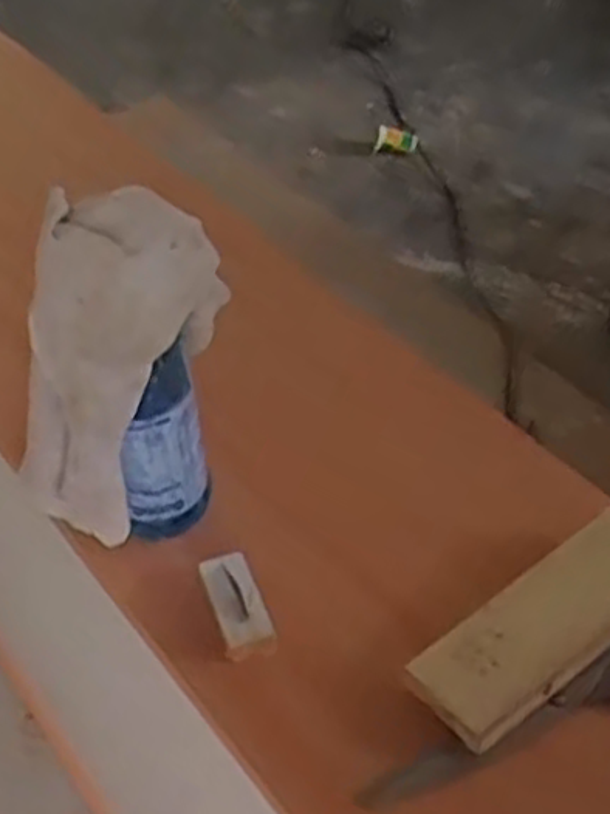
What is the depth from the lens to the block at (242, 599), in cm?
54.2
